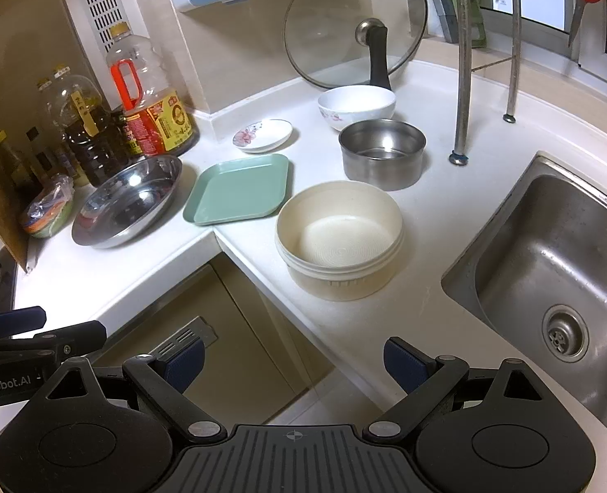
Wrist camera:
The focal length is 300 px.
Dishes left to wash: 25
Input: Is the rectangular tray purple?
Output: No, it's green.
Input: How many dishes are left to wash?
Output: There are 25 dishes left to wash.
Input: Can you tell how far the cream bowl seen at <338, 239> is from the camera?
Output: 32.7 centimetres
Input: Can you tell how far the point at <189, 353> is from the camera?
Output: 10.2 centimetres
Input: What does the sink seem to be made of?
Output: It seems to be made of stainless steel.
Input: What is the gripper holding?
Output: The gripper isn't holding anything.
